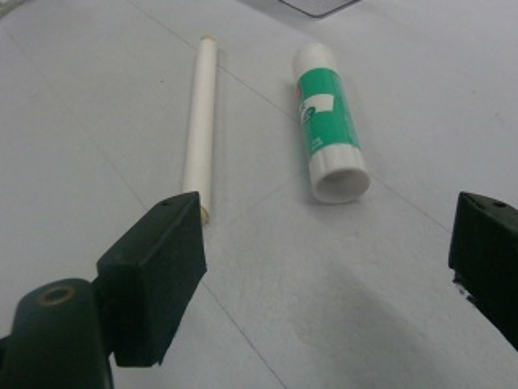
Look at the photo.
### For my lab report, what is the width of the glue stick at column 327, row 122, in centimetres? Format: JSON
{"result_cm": 2.3}

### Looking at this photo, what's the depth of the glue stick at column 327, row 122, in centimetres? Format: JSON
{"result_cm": 16.0}

